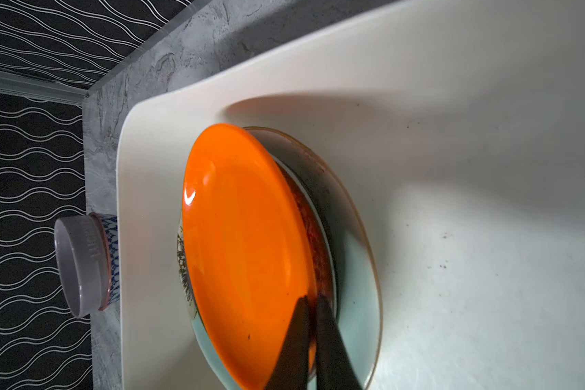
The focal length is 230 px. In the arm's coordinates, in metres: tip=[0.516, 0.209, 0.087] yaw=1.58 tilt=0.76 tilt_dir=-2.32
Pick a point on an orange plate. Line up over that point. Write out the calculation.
Orange plate: pixel (247, 250)
Where the gripper would land: (348, 280)
Error right in the picture ≈ -0.063 m
Error up in the picture ≈ 0.009 m
Picture right, in the arm's axes = (cos(yaw), sin(yaw)) = (cos(1.58), sin(1.58)) = (-0.009, 1.000)
Picture up, in the arm's axes = (-sin(yaw), cos(yaw)) = (-1.000, -0.009)
Move = error right × picture right + error up × picture up = -0.063 × (-0.009, 1.000) + 0.009 × (-1.000, -0.009) = (-0.008, -0.063) m
New position = tip + move = (0.516, 0.209) + (-0.008, -0.063) = (0.508, 0.146) m
Distance to move = √((-0.008)² + (-0.063)²) = 0.064 m
Lined up already (within 0.02 m)? 0.064 ≥ 0.02, so no
